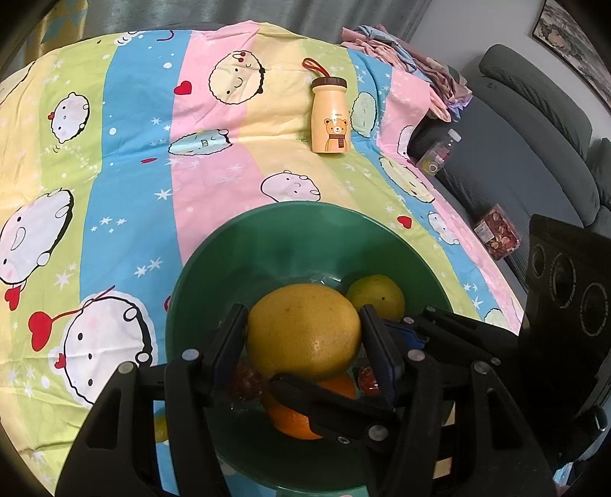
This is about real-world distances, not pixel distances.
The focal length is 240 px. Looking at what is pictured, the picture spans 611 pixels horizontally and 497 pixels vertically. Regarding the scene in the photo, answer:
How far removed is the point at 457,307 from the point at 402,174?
33.6 cm

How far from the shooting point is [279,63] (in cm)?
30.3

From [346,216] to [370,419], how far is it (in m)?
0.16

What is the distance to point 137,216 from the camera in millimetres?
209

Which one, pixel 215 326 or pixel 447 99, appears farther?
pixel 447 99

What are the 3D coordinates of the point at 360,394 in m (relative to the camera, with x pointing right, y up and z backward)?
(0.046, -0.123, -0.169)

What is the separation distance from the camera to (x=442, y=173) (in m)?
0.59

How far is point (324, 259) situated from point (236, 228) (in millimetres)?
95

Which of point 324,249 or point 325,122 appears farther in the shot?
point 325,122

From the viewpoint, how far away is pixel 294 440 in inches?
4.86

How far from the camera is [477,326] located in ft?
0.38

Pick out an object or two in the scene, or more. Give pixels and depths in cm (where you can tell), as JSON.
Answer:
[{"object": "smaller yellow fruit", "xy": [376, 294], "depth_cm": 18.2}, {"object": "yellow bear-print bottle", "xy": [330, 115], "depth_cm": 34.1}, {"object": "red patterned box", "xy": [496, 237], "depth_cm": 45.2}, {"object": "green bowl", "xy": [267, 214], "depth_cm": 17.0}, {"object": "grey sofa", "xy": [535, 152]}, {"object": "large yellow grapefruit", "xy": [302, 328], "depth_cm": 9.5}]

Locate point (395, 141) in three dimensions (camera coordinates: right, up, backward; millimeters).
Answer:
(240, 291, -550)

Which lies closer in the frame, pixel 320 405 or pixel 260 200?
pixel 320 405

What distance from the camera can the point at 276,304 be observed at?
0.340ft

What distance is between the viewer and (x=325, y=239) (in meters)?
0.21

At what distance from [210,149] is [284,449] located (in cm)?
37.6

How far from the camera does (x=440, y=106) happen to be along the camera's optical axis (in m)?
0.45
